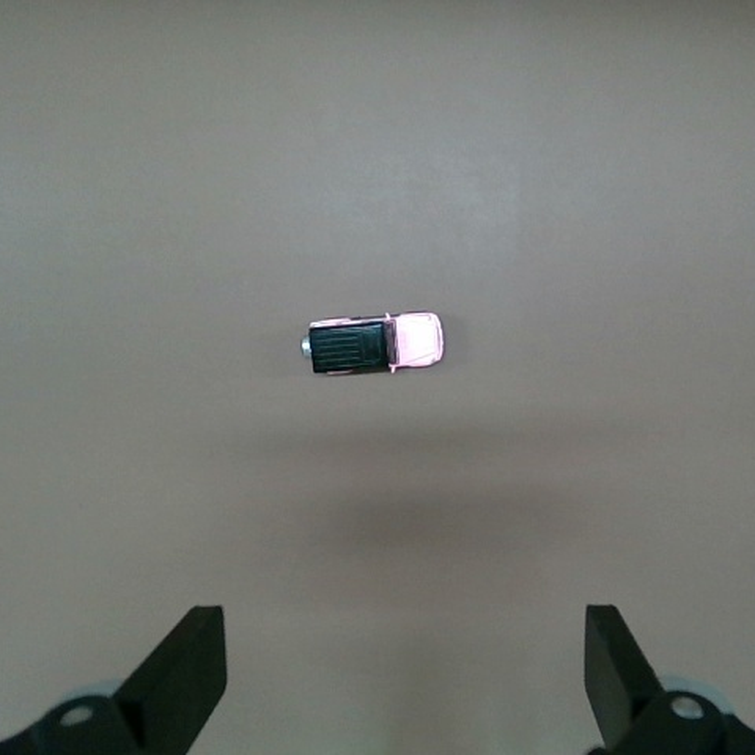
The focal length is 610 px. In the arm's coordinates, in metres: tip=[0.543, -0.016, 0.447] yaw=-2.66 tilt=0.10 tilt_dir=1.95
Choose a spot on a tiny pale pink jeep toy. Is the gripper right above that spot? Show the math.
Tiny pale pink jeep toy: at (386, 342)
Going straight down, the gripper lands at: (439, 363)
Gap right in the image ≈ -0.048 m
Gap up in the image ≈ 0.027 m
Image right, in the arm's axes = (cos(yaw), sin(yaw)) = (cos(-2.66), sin(-2.66)) = (-0.886, -0.463)
Image up, in the arm's axes = (-sin(yaw), cos(yaw)) = (0.463, -0.886)
Move = gap right × image right + gap up × image up = -0.048 × (-0.886, -0.463) + 0.027 × (0.463, -0.886) = (0.055, -0.002) m
Goal = tip + move = (0.543, -0.016) + (0.055, -0.002) = (0.598, -0.018) m
Length of the move = √(0.055² + (-0.002)²) = 0.055 m
Lined up (within 0.02 m)? 0.055 ≥ 0.02, so no
